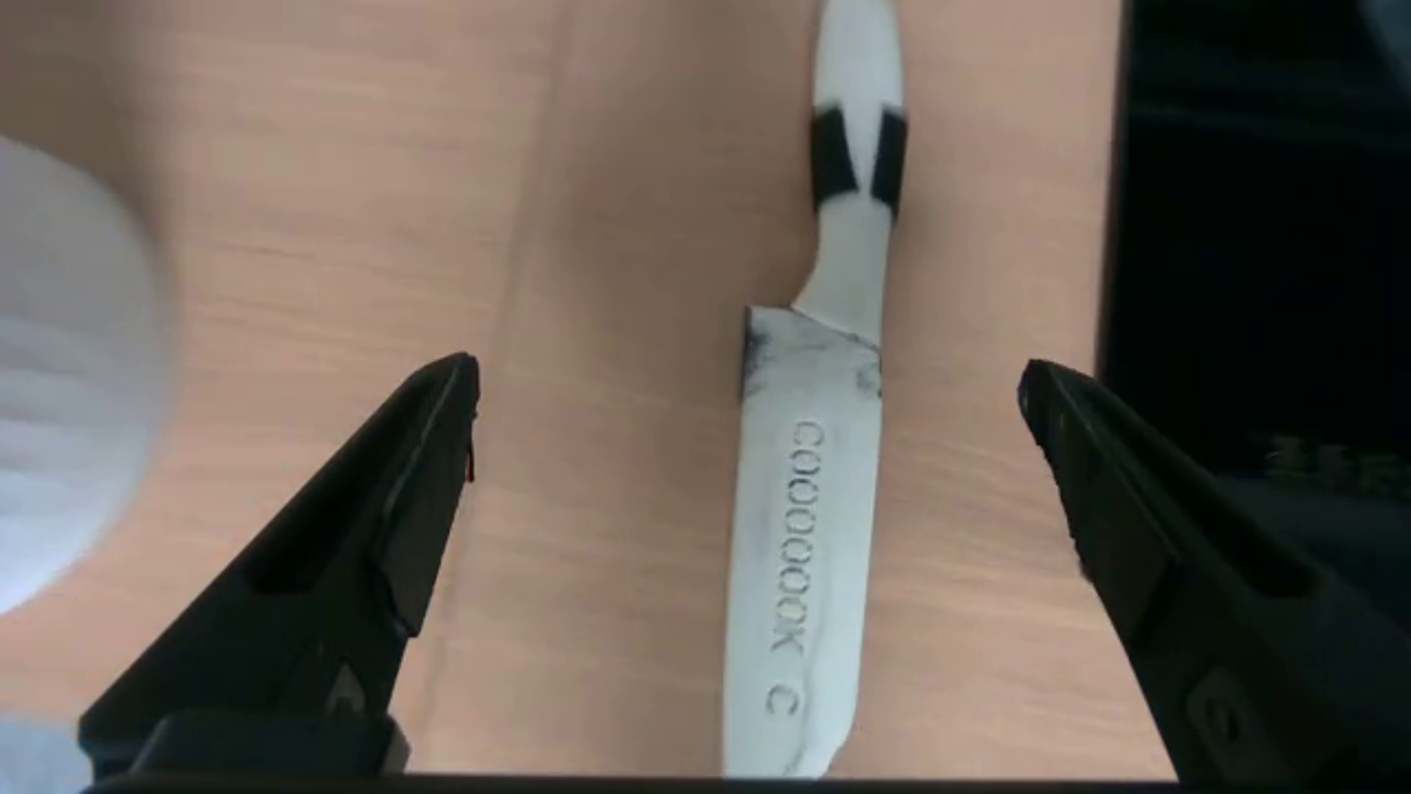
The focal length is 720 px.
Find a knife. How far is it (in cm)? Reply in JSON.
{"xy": [810, 415], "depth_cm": 24.0}
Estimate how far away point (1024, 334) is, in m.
0.259
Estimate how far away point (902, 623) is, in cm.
24.2
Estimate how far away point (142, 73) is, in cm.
28.1
